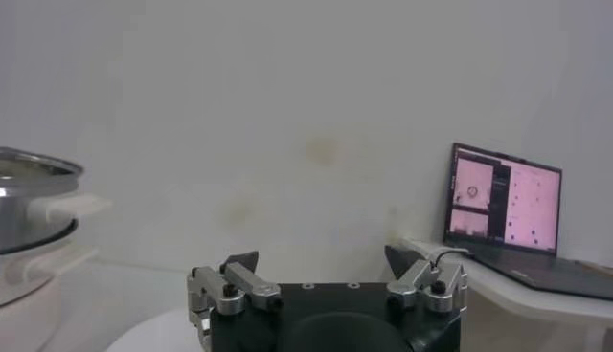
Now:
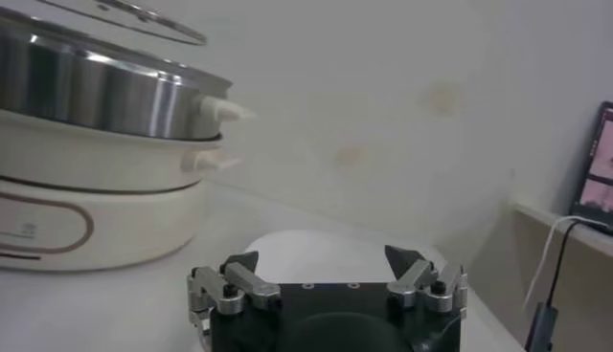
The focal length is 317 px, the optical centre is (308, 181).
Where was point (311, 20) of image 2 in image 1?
[187, 87]
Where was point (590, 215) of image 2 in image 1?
[458, 241]
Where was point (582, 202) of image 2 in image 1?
[452, 229]
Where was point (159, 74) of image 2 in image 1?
out of view
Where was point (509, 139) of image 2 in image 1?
[386, 181]
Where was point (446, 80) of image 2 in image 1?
[324, 134]
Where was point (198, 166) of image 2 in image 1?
[29, 276]
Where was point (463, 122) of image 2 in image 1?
[344, 171]
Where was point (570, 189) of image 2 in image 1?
[441, 219]
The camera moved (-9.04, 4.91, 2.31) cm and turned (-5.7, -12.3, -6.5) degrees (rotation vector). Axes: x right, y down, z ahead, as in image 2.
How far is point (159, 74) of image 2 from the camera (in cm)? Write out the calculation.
Match in image 1: out of view, so can't triangulate
Depth by eye ≈ 29.0 cm
